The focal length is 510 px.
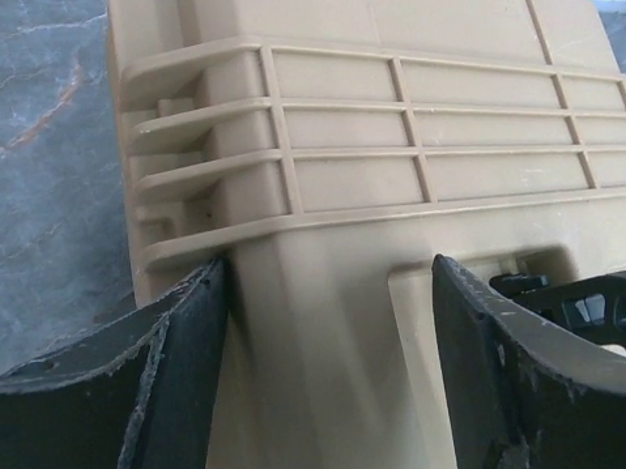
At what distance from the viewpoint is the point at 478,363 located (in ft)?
0.327

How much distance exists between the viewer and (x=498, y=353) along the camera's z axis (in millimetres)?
89

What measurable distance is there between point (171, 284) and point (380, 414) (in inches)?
2.69

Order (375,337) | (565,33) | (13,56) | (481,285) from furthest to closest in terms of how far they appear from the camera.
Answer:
(13,56)
(565,33)
(375,337)
(481,285)

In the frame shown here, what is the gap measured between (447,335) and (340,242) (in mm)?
38

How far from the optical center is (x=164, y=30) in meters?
0.153

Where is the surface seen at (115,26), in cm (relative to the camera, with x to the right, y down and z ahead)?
(-6.0, -6.3, 15.5)

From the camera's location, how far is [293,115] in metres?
0.144

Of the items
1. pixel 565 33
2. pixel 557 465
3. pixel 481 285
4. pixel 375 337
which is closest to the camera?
pixel 557 465

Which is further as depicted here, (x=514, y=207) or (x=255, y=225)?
(x=514, y=207)

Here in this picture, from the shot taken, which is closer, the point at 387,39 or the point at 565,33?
the point at 387,39

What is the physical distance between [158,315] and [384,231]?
7.2 cm

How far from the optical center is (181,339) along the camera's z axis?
102 mm

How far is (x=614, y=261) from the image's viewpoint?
0.198m

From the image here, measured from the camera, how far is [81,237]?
12.75 inches

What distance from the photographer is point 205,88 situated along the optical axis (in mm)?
146

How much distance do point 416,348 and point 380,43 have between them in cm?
9.8

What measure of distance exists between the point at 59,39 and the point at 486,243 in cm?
32.3

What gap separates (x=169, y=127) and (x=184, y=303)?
5.7 cm

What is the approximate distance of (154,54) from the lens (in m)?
0.152

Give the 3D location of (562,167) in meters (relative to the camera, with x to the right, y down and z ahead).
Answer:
(0.101, -0.027, 0.200)

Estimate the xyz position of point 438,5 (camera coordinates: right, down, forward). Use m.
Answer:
(0.047, -0.086, 0.185)

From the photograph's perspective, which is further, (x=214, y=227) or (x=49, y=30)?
(x=49, y=30)
